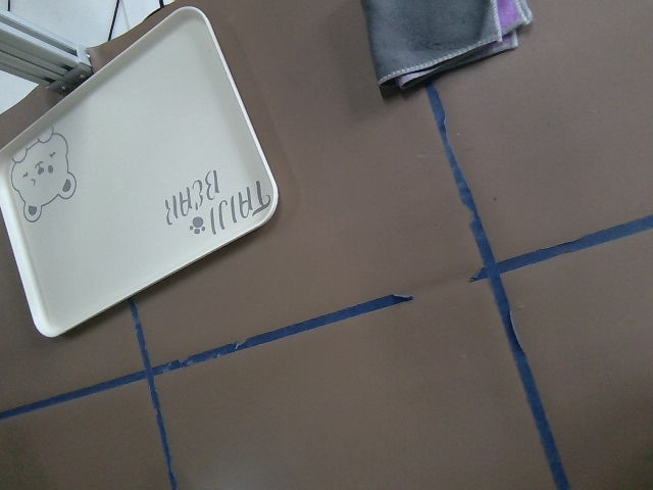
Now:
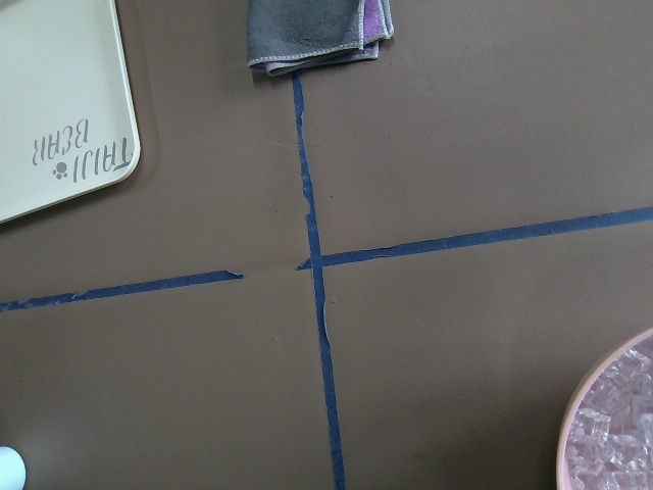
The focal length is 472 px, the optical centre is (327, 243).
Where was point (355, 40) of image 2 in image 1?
[493, 33]
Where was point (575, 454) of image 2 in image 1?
out of view
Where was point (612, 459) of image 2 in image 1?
out of view
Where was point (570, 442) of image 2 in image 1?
out of view
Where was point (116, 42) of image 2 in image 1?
[231, 89]
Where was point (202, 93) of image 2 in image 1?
[330, 121]
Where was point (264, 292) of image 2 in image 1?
[439, 310]
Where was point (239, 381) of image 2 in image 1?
[430, 405]
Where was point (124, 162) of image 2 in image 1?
[262, 205]
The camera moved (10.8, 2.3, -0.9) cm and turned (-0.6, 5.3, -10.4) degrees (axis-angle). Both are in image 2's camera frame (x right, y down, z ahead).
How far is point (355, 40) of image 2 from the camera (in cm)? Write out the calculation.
Match in image 1: (493, 33)
Lens distortion: small
Corrected for the turn = (493, 33) rotated by (0.6, -5.3, 10.4) degrees = (480, 62)
Shift in x = 480 − 355 = 125 px
Pixels from centre = 480 − 327 = 153 px
Depth = (focal length × move right − pixels from centre × move ahead) ÷ shift = (472 × 10.8 − 153 × (-0.9)) ÷ 125 = (5097.6 − (-137.7)) ÷ 125 = 5235.3 ÷ 125 = 41.9 cm
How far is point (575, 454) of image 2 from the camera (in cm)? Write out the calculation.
Match in image 1: out of view, so can't triangulate
Depth by eye ≈ 31.7 cm
